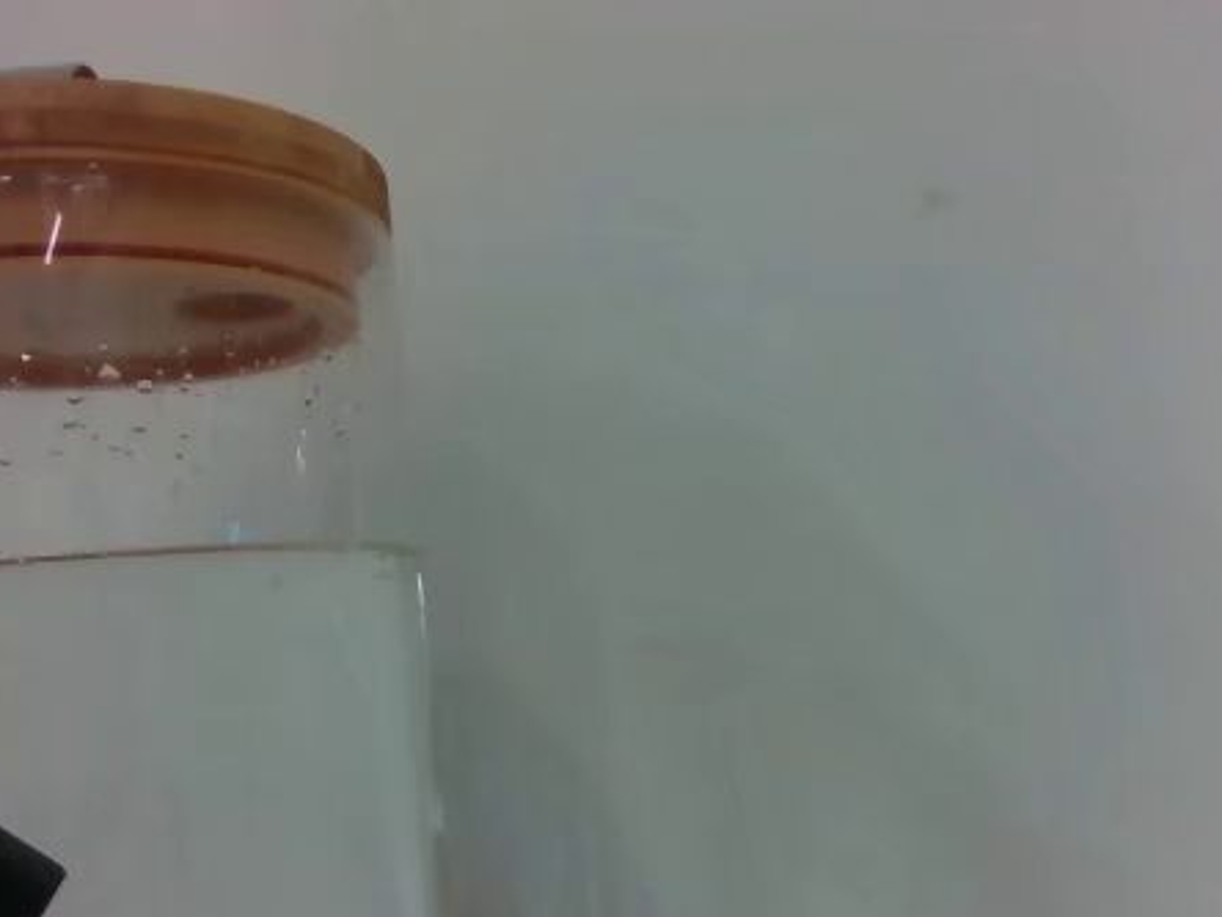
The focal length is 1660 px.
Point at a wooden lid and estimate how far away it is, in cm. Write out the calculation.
Pixel: (61, 224)
Edges: (72, 67), (72, 386)
Size in the image = 386 - 67 = 319 px
Real size ≈ 6.2 cm
Depth = focal length * real size / size in the image = 1660 * 6.2 / 319 = 32.3 cm
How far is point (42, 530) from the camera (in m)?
0.344
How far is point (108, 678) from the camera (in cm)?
34.6
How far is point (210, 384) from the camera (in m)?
0.360
